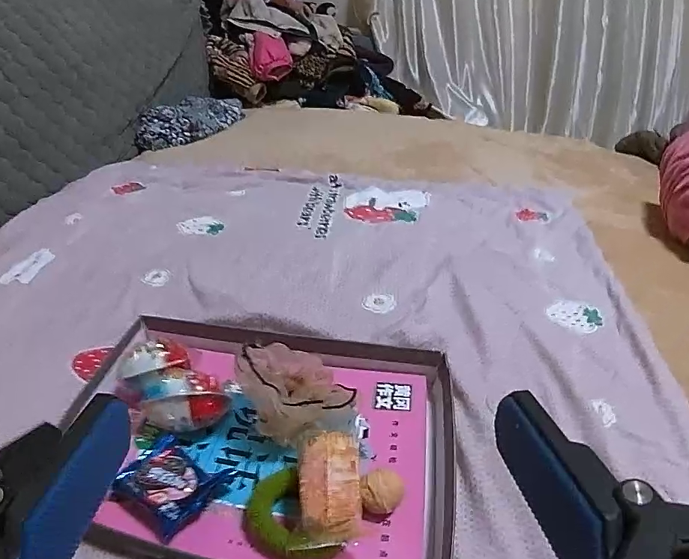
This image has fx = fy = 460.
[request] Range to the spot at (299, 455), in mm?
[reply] 311 mm.
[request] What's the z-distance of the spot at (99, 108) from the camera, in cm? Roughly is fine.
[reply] 100 cm.
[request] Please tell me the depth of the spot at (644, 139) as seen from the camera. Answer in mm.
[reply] 1342 mm.
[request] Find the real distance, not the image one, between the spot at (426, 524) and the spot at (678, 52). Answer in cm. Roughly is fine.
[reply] 312 cm.
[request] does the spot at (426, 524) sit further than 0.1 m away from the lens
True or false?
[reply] True.
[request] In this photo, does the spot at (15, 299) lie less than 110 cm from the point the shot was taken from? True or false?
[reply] True.
